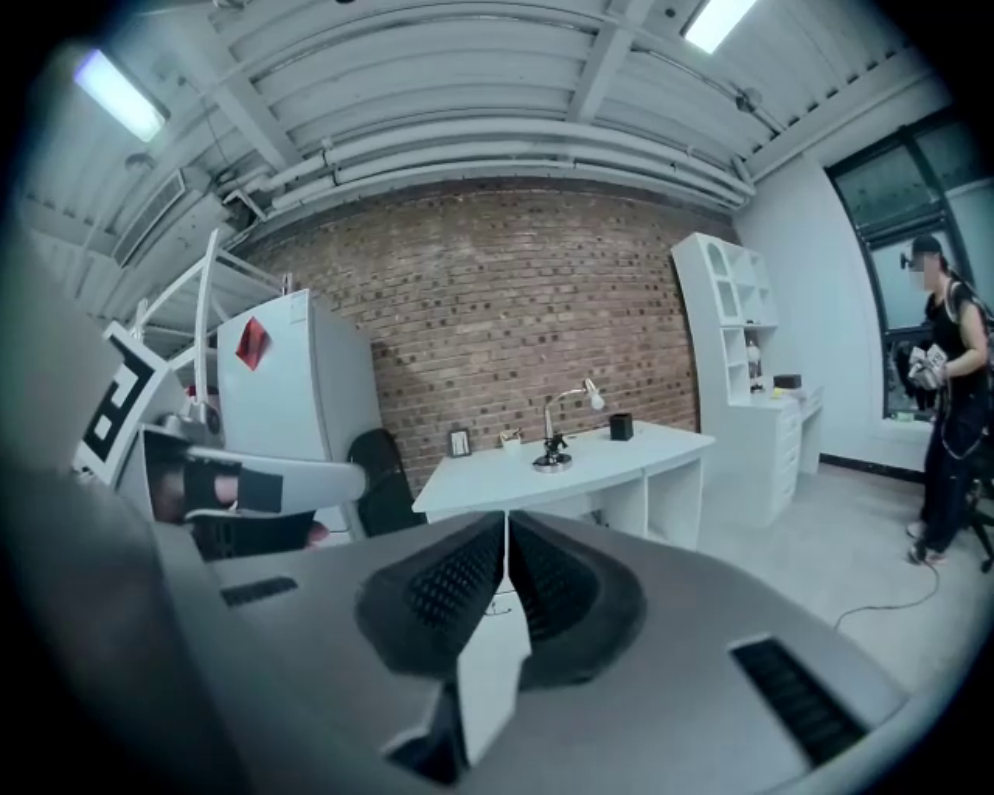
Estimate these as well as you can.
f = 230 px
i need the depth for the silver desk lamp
87.2cm
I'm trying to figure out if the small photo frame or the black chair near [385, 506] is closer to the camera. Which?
the black chair
